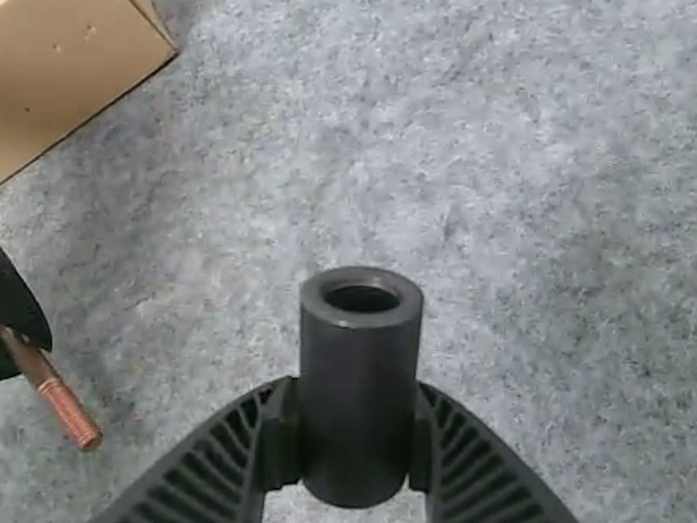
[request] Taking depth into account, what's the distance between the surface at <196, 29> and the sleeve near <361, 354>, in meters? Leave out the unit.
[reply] 0.278
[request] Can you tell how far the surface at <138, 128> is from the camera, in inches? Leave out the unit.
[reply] 13.2
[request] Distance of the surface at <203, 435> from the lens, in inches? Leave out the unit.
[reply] 4.3
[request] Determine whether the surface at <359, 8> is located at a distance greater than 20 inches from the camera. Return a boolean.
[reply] false
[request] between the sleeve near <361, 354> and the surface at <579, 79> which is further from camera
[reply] surface at <579, 79>
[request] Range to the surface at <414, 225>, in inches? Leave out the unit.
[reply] 10.3
